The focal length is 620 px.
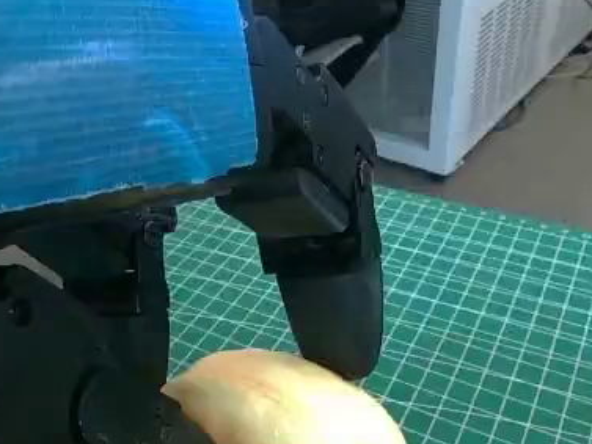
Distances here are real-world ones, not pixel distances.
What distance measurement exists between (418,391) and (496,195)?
1427mm

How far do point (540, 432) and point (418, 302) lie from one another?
0.07 metres

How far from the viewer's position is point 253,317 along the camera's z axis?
0.842ft

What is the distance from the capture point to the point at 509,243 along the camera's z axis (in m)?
0.29

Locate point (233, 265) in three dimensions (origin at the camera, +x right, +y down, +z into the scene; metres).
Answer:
(-0.030, 0.021, 0.287)

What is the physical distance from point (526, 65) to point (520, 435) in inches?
72.94

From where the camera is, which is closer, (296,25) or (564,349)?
(564,349)

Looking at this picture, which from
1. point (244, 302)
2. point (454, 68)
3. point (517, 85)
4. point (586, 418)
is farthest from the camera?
point (517, 85)

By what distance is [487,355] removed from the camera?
0.769 feet

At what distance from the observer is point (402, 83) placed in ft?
5.36

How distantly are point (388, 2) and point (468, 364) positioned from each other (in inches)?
39.88

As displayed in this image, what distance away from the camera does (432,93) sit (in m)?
1.58

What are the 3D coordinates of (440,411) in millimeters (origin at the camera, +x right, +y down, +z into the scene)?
(50, 66, 213)

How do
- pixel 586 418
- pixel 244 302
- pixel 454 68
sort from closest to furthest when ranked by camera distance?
pixel 586 418, pixel 244 302, pixel 454 68

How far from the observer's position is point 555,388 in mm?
220

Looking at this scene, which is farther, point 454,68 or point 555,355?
point 454,68

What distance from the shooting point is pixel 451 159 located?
166.5cm

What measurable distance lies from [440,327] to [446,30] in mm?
1339

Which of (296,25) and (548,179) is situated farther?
(548,179)

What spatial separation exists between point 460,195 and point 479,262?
4.403 feet

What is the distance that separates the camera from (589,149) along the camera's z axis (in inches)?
67.89

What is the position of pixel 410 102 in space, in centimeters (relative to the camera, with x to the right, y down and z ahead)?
(29.1, -30.2, 164.4)

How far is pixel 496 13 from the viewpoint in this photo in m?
1.58
